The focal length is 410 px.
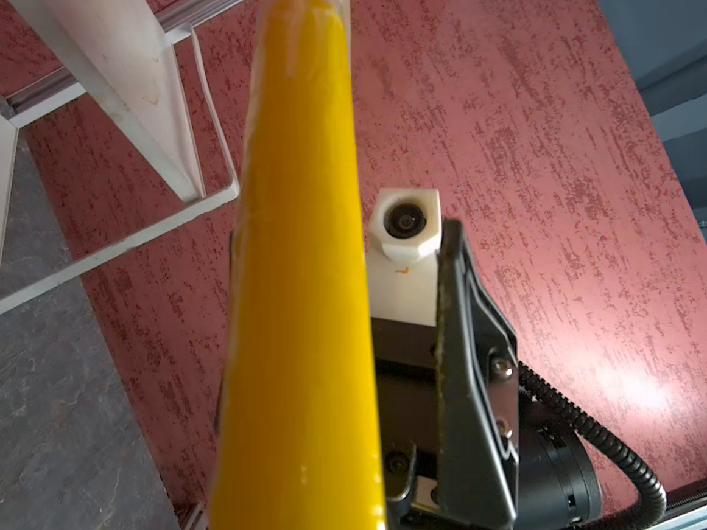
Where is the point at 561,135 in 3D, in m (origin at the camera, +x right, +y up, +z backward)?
(0.329, 0.196, -0.707)

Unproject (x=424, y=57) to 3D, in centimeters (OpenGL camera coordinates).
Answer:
(11.3, 32.1, -69.2)

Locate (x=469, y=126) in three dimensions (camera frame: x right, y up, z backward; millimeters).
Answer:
(184, 213, -700)

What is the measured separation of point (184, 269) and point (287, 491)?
702 millimetres

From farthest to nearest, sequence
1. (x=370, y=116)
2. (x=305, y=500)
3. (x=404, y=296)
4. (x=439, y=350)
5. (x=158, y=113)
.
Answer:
1. (x=370, y=116)
2. (x=158, y=113)
3. (x=404, y=296)
4. (x=439, y=350)
5. (x=305, y=500)

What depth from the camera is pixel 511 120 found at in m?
0.703

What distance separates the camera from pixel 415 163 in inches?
27.53

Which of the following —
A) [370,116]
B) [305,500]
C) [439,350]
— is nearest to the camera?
[305,500]

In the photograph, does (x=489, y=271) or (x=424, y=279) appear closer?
(x=424, y=279)

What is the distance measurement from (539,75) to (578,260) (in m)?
0.285

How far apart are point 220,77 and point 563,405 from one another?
673mm

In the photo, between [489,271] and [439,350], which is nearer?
[439,350]

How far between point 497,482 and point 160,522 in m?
0.657

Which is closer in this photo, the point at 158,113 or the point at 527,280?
the point at 158,113

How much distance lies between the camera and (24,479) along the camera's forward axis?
40.5 centimetres

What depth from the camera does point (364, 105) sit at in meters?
0.691

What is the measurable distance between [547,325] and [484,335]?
63.5cm

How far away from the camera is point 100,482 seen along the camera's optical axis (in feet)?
1.662

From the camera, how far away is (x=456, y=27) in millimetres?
692

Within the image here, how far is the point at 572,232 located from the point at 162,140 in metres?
0.670

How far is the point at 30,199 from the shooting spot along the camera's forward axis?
1.868 feet

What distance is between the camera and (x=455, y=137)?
0.700 meters

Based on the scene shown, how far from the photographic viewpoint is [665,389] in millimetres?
734
